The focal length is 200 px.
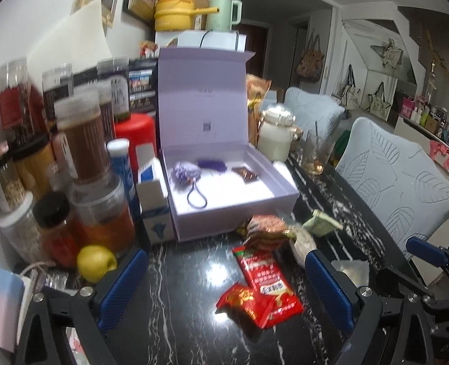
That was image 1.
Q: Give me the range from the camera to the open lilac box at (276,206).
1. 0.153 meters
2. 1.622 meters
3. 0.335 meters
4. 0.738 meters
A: 3. 0.335 meters
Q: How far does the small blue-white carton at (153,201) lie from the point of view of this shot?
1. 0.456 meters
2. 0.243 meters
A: 2. 0.243 meters
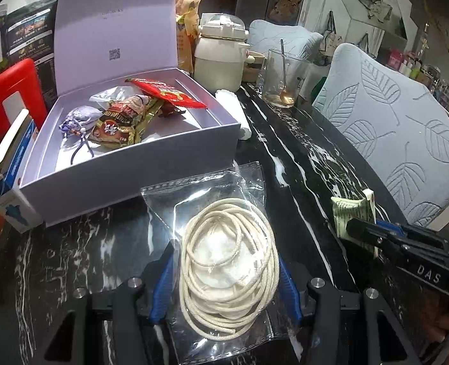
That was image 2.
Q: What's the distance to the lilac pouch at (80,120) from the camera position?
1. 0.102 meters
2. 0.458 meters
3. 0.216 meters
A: 3. 0.216 meters
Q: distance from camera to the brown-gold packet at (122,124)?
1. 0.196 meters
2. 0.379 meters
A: 1. 0.196 meters
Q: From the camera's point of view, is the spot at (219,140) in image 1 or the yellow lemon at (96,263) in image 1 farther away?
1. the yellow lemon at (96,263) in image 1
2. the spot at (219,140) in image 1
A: 2. the spot at (219,140) in image 1
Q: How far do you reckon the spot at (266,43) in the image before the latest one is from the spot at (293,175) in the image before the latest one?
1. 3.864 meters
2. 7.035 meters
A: 1. 3.864 meters
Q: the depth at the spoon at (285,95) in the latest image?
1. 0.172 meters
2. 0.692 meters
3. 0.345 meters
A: 3. 0.345 meters
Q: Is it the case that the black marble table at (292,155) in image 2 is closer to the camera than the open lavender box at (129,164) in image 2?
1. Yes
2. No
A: 2. No
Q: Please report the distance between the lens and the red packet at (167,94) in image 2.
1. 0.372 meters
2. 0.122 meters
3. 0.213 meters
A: 3. 0.213 meters
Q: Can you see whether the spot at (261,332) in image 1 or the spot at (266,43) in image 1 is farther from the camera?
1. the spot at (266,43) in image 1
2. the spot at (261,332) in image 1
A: 1. the spot at (266,43) in image 1
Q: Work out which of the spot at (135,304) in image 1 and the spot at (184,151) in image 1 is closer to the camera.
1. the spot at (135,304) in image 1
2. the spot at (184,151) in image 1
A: 1. the spot at (135,304) in image 1
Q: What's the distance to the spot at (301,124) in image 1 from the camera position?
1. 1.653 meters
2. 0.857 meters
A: 2. 0.857 meters
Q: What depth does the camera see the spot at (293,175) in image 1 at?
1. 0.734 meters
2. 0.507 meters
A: 2. 0.507 meters
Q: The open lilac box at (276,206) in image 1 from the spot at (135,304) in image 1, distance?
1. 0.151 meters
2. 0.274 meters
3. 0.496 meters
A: 2. 0.274 meters
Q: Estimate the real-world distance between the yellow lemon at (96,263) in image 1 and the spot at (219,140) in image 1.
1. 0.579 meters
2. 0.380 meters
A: 2. 0.380 meters
